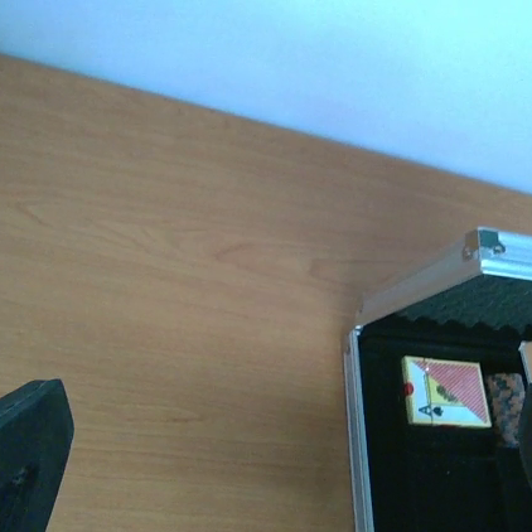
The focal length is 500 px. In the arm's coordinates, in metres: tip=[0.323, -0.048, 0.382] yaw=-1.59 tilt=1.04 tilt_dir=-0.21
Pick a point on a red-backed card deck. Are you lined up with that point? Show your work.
Red-backed card deck: pixel (445, 393)
Going straight down, the gripper lands at: (152, 516)
Gap right in the image ≈ 0.269 m
Gap up in the image ≈ 0.112 m
Image right, in the arm's axes = (cos(yaw), sin(yaw)) = (cos(-1.59), sin(-1.59)) = (-0.019, -1.000)
Image up, in the arm's axes = (-sin(yaw), cos(yaw)) = (1.000, -0.019)
Move = gap right × image right + gap up × image up = 0.269 × (-0.019, -1.000) + 0.112 × (1.000, -0.019) = (0.107, -0.271) m
New position = tip + move = (0.323, -0.048) + (0.107, -0.271) = (0.430, -0.319) m
Distance to move = √(0.107² + (-0.271)²) = 0.291 m
Lined up (within 0.02 m)? 0.291 ≥ 0.02, so no
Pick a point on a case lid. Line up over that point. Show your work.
Case lid: pixel (504, 285)
Going straight down, the gripper lands at: (152, 516)
Gap right in the image ≈ 0.205 m
Gap up in the image ≈ 0.135 m
Image right, in the arm's axes = (cos(yaw), sin(yaw)) = (cos(-1.59), sin(-1.59)) = (-0.019, -1.000)
Image up, in the arm's axes = (-sin(yaw), cos(yaw)) = (1.000, -0.019)
Move = gap right × image right + gap up × image up = 0.205 × (-0.019, -1.000) + 0.135 × (1.000, -0.019) = (0.131, -0.208) m
New position = tip + move = (0.323, -0.048) + (0.131, -0.208) = (0.454, -0.256) m
Distance to move = √(0.131² + (-0.208)²) = 0.246 m
Lined up before moving (within 0.02 m)? 0.246 ≥ 0.02, so no
